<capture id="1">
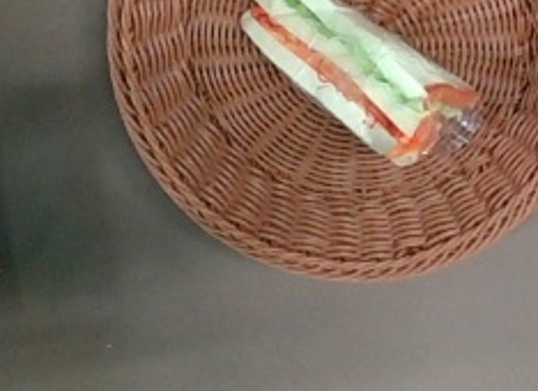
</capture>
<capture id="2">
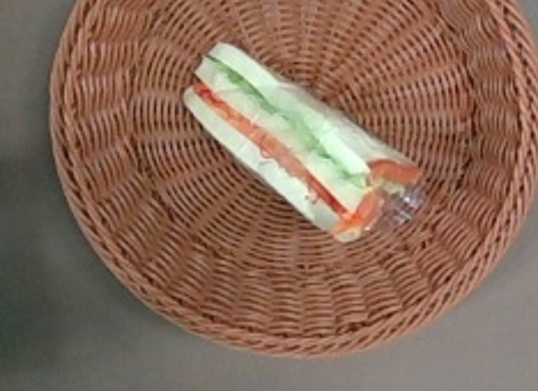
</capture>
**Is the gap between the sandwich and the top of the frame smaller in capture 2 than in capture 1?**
No

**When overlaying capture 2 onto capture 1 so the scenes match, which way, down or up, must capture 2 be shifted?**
Up

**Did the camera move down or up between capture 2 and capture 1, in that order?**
Down

